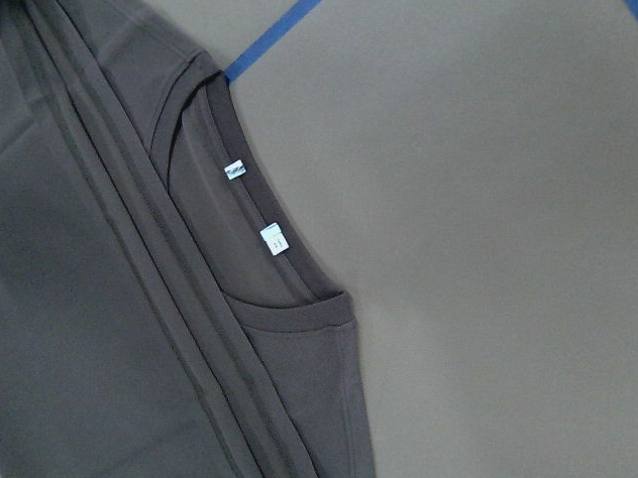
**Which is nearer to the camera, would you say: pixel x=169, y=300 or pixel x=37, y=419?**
pixel x=169, y=300

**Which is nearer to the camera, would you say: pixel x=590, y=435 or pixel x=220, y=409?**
pixel x=590, y=435

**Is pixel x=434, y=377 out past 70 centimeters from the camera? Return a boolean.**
False

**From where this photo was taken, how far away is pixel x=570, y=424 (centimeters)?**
26.6

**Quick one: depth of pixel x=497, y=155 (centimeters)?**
26.1

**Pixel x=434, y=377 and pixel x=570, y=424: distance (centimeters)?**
7.9

